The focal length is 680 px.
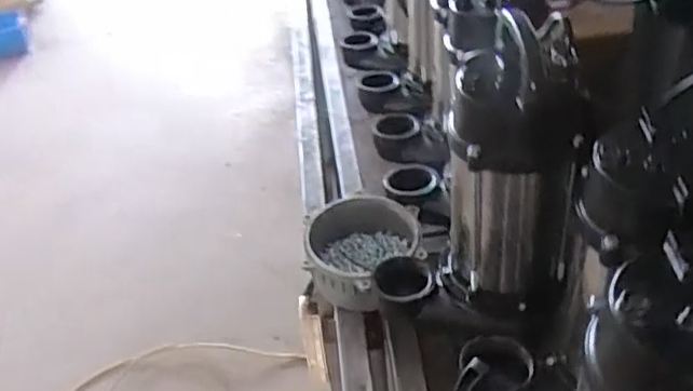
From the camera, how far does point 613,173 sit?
526 millimetres

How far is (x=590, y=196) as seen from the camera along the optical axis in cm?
54.9

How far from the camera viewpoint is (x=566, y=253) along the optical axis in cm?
69.2

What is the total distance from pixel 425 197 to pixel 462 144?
292 millimetres

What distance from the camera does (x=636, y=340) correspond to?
15.81 inches

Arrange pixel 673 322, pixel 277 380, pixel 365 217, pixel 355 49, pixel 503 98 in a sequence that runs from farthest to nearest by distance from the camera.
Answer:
pixel 277 380, pixel 355 49, pixel 365 217, pixel 503 98, pixel 673 322

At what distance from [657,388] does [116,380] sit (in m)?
1.931

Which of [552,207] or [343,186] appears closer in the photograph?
[552,207]

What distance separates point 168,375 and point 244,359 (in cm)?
29.1

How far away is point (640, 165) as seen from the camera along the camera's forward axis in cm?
51.1

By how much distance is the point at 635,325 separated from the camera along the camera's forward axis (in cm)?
40.3

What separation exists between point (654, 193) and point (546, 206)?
165 millimetres

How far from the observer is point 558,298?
72.4 centimetres

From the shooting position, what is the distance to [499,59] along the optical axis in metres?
0.658

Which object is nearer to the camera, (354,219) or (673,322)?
(673,322)

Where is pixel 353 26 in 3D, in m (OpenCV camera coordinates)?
(0.016, -0.384, 1.544)

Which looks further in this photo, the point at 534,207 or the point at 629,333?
the point at 534,207

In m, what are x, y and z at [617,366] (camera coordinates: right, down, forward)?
(0.165, 0.104, 0.413)

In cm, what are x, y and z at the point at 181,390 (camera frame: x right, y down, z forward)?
(-47.0, 55.7, 193.9)

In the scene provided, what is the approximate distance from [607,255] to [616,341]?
0.115 m

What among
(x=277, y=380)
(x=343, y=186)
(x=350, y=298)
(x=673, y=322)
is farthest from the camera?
(x=277, y=380)

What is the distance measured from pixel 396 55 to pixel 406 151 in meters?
0.297

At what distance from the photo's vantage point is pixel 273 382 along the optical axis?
1771 millimetres
